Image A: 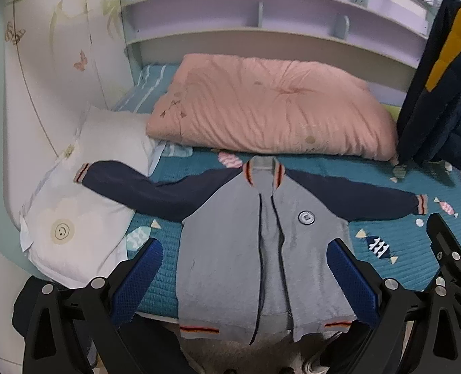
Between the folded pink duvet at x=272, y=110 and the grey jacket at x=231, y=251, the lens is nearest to the grey jacket.
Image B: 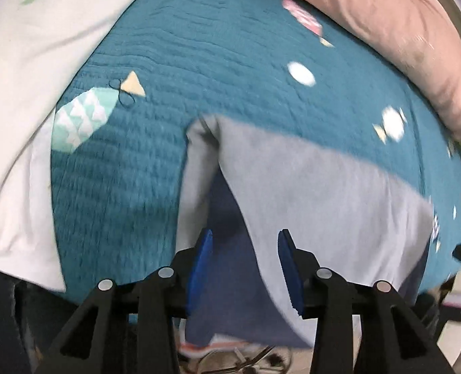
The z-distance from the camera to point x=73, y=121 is 0.167 m.
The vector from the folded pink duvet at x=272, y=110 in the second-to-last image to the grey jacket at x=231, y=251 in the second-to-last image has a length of 0.464 m.
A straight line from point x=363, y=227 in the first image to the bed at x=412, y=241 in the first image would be 0.212 m long.
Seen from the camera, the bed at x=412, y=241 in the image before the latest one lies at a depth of 0.459 m.
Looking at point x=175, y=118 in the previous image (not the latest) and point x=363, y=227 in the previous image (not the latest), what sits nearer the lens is point x=363, y=227 in the previous image (not the latest).
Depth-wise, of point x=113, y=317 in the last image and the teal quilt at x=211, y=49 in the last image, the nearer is point x=113, y=317 in the last image.
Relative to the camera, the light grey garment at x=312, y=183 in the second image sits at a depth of 0.212 m.
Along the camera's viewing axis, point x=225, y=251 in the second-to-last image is 0.497 m out.
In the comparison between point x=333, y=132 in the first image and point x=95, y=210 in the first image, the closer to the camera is point x=95, y=210 in the first image.
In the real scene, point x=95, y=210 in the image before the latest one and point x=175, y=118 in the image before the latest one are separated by 0.393 m, point to point.
